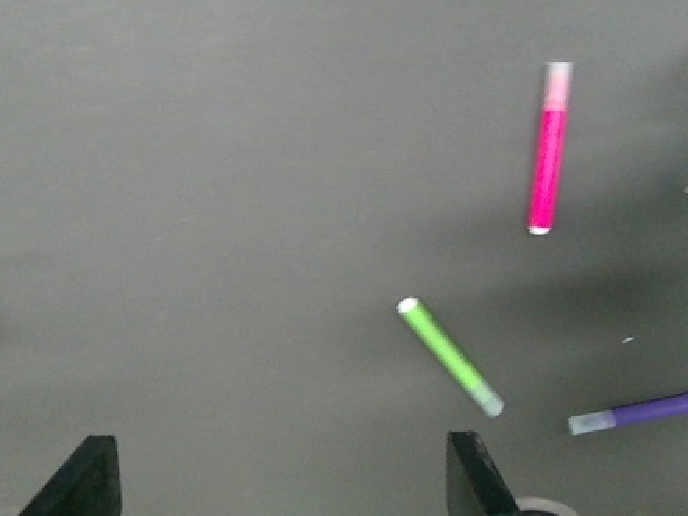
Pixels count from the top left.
Question: Depth-wise, which is further back, point (114,38) or point (406,454)?
Answer: Point (406,454).

Question: Distance from point (306,120) to point (317,487)?
Answer: About 33.4 cm.

Question: For this image, determine the depth of point (317,487).
Answer: About 56.4 cm.

Question: How far off is point (432,318) from whoever took this picture?
Answer: About 51.7 cm.

Question: What is the distance between the camera and point (322,360)?
Answer: About 52.8 cm.

